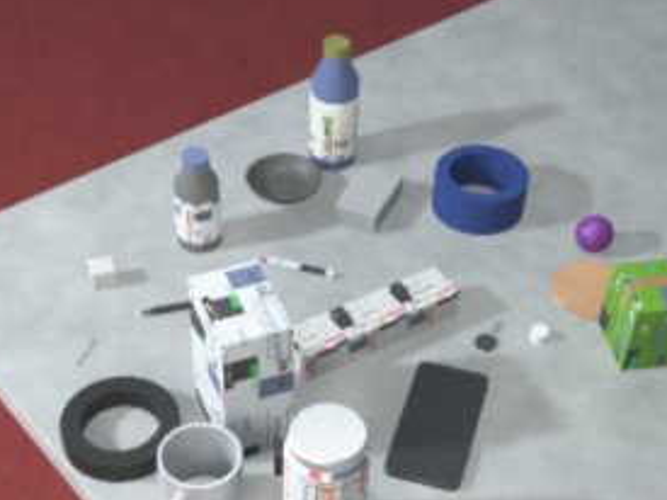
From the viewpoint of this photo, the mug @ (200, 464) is 4 ft away.
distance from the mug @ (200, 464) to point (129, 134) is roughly 6 ft
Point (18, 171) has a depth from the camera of 9 ft.
